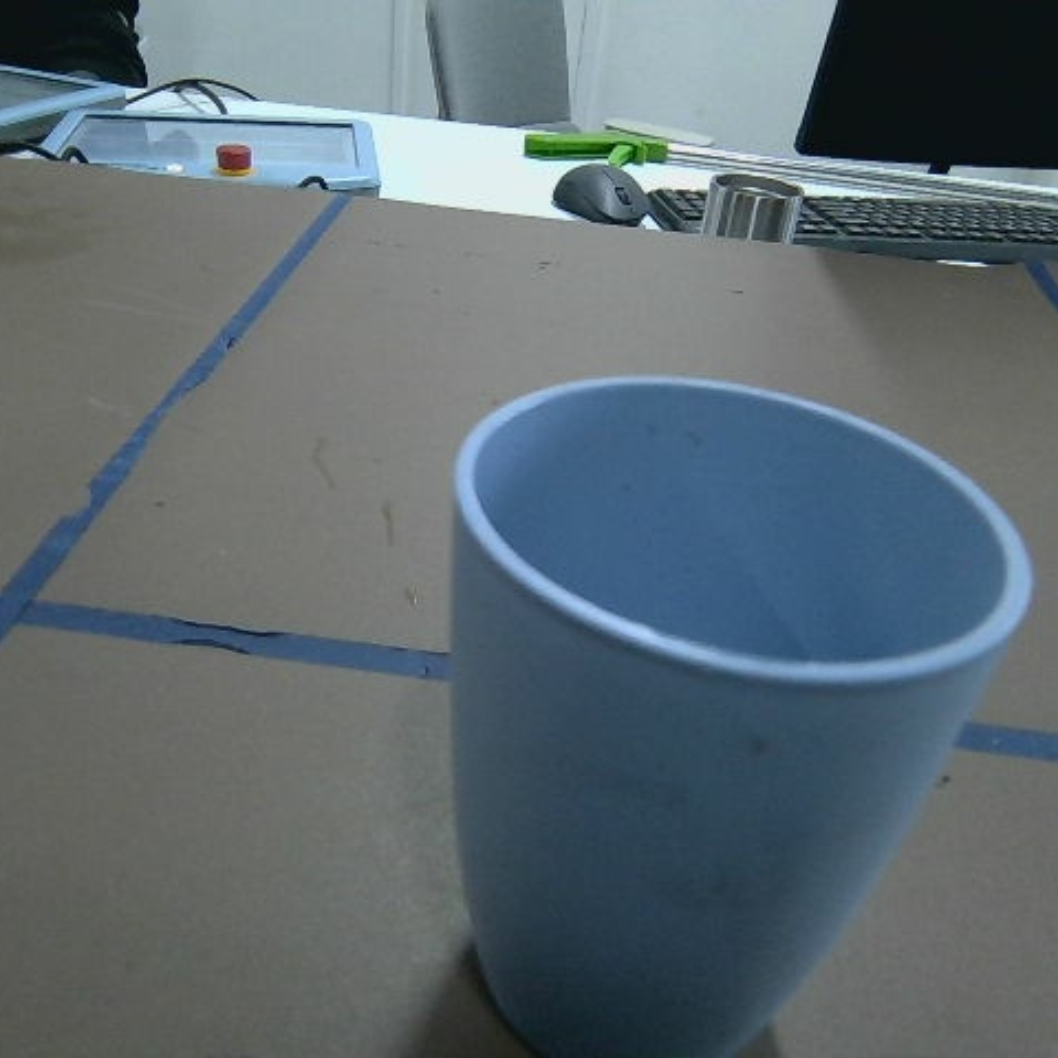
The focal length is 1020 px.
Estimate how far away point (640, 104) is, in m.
2.382
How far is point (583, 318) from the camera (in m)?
0.477
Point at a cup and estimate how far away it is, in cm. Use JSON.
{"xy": [739, 607], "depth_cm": 18.7}
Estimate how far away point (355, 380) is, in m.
0.404
